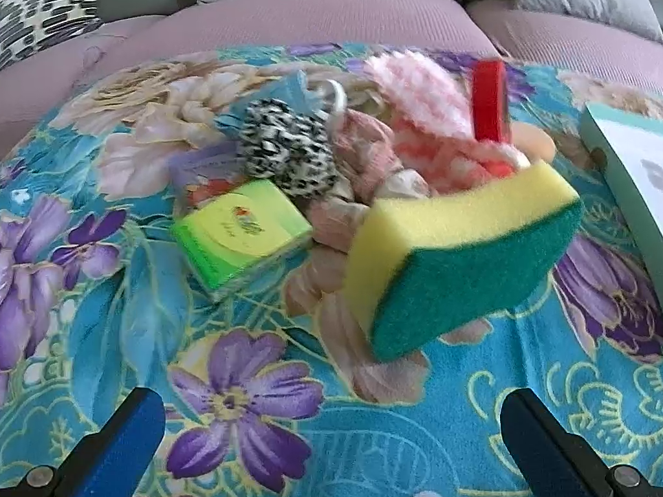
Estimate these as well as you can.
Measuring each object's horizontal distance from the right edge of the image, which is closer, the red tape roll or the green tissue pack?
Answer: the red tape roll
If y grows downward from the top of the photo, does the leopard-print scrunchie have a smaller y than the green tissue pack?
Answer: yes
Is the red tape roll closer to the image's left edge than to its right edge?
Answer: no
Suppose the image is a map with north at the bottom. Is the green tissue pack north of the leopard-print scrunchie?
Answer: yes
